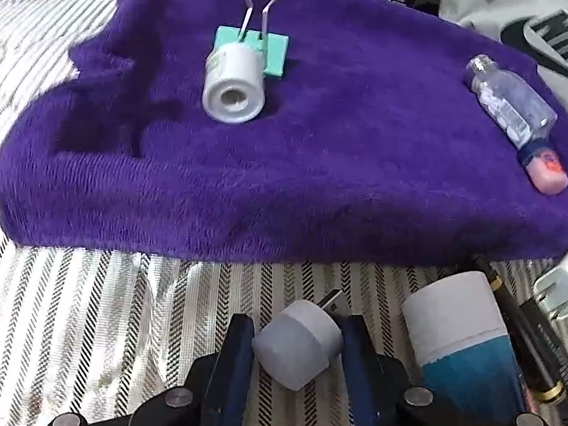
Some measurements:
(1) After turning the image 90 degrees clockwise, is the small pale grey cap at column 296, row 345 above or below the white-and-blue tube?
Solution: above
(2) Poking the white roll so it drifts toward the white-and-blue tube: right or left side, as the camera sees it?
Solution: left
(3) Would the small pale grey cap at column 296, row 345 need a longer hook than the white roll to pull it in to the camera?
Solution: no
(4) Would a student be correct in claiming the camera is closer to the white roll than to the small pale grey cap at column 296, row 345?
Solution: no
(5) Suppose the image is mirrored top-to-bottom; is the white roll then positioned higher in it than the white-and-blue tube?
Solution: no
